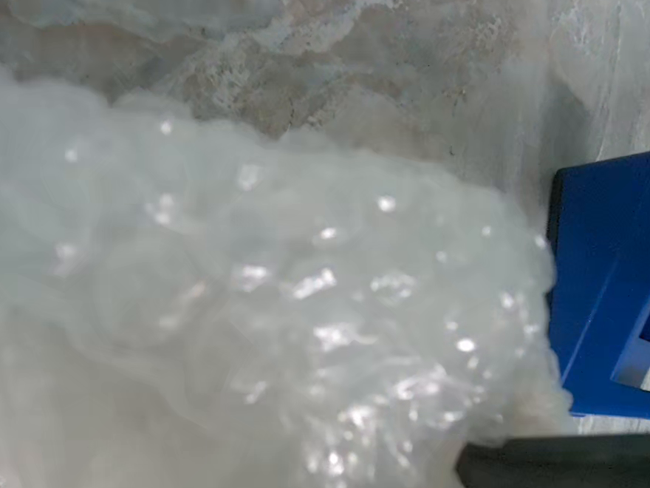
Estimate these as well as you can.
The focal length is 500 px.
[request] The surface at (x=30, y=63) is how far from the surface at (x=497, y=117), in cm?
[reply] roughly 24.8 cm
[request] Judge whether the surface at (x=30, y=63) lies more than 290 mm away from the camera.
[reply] No.
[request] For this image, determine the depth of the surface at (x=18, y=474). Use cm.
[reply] Roughly 12.0 cm from the viewpoint.
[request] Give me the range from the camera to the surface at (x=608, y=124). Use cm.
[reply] 42.7 cm or so.
